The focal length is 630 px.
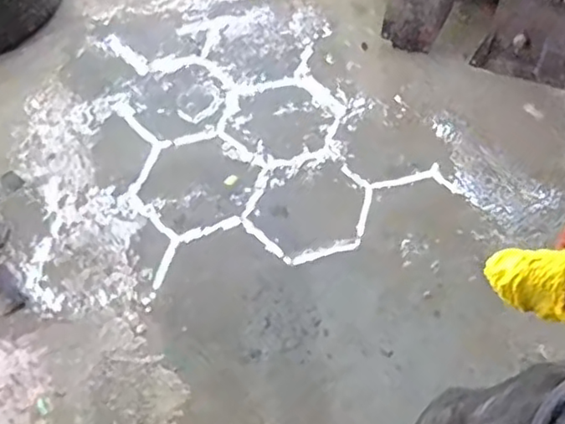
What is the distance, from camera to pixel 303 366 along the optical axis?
1479 millimetres

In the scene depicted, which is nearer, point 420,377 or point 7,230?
point 420,377

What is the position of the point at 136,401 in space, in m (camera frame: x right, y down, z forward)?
(-0.328, 0.426, 1.439)

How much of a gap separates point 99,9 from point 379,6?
939 millimetres

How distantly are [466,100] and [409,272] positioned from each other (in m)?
0.603

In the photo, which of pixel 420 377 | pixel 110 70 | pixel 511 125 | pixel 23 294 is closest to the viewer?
pixel 420 377

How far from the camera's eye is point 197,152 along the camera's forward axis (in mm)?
1838

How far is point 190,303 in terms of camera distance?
156.1 cm

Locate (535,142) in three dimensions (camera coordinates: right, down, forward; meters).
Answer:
(0.720, -0.199, 1.762)

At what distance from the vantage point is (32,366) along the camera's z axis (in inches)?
59.48

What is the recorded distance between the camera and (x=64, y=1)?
7.118 feet

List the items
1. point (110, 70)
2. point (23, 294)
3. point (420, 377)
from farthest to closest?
point (110, 70) > point (23, 294) > point (420, 377)

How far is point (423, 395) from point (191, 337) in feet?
1.826

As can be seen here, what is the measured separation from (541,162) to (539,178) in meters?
0.051

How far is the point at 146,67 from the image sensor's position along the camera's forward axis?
1.992 meters

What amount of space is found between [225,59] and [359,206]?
677 millimetres

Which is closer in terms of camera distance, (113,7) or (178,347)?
(178,347)

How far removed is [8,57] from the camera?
2063 mm

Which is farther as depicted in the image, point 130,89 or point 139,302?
point 130,89

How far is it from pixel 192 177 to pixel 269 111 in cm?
30.4

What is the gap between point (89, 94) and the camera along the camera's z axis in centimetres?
193.7

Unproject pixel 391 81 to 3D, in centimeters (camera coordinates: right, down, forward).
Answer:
(33.4, -40.0, 192.4)

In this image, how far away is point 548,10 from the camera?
172.8 centimetres
